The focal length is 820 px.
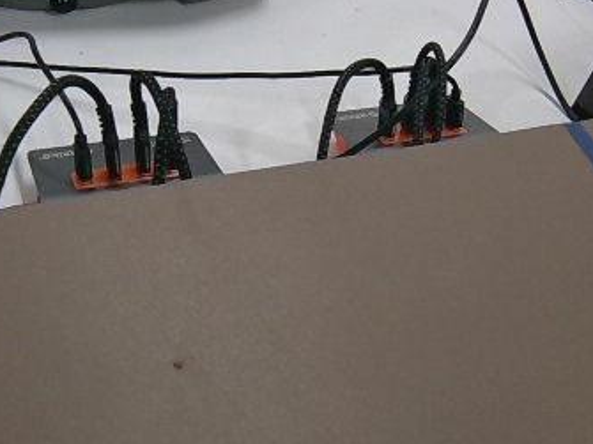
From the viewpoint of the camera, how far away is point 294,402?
0.887 feet

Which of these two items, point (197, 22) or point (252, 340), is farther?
point (197, 22)

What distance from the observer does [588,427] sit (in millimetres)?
286

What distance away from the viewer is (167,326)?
280 mm

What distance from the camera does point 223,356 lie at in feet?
0.91

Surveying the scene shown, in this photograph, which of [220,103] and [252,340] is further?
[220,103]

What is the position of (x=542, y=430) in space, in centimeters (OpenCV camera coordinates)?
(8.5, 7.2, 28.1)

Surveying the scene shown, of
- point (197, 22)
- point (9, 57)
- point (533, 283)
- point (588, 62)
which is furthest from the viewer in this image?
point (588, 62)

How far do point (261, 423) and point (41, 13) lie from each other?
37.3 centimetres

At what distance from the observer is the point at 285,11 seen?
23.25 inches

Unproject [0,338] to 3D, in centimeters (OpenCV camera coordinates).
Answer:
(-9.6, 3.8, 26.5)

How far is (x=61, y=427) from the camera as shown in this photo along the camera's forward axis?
0.25 m

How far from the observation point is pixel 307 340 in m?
0.29

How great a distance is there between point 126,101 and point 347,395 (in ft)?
0.94

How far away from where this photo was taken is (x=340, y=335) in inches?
11.47

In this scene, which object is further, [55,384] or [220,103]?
[220,103]

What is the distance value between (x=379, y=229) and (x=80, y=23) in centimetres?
30.2

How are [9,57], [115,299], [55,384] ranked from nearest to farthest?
[55,384] → [115,299] → [9,57]

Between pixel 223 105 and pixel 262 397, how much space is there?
0.911 ft

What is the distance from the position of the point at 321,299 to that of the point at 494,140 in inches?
5.12

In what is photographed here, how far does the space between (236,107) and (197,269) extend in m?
0.23

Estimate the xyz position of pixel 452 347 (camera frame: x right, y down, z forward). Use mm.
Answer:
(57, 46, 297)

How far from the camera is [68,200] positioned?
306 mm
